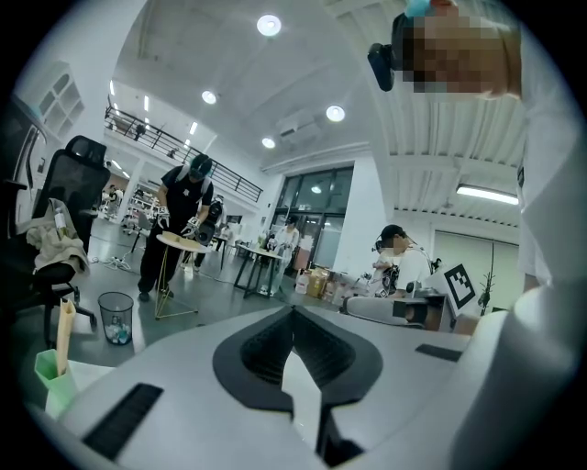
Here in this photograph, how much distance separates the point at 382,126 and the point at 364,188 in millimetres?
2912

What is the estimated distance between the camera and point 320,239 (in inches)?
189.74

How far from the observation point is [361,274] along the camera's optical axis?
3273mm

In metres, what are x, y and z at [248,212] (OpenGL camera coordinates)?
(-2.417, 1.219, -7.061)

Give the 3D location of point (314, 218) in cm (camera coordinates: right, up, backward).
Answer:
(77.4, 62.8, -517.2)

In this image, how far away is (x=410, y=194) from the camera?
7.606 ft

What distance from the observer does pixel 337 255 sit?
3.83 meters

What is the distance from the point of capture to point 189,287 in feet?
5.28

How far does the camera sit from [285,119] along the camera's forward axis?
4251 millimetres

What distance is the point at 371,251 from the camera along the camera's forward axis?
327.2cm

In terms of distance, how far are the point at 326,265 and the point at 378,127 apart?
153.70 inches

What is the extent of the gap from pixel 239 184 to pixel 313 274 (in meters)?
5.47

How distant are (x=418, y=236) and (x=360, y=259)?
1540 mm

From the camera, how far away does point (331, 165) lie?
501.4cm

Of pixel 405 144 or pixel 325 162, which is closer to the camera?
pixel 405 144

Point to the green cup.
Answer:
[54, 379]

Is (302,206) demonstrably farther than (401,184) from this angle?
Yes
